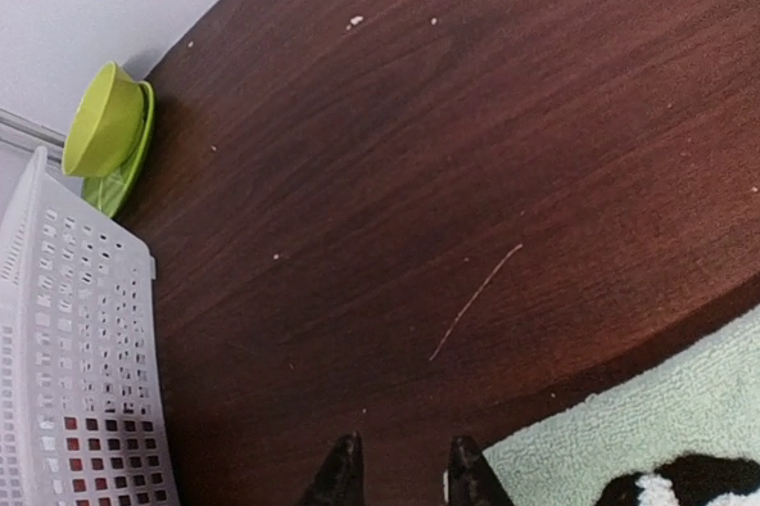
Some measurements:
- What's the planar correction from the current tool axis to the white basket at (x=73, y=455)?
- Left 160 mm and down 74 mm.
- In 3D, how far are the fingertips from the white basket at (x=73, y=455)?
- 178 mm.
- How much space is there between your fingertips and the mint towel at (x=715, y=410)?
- 95 mm.
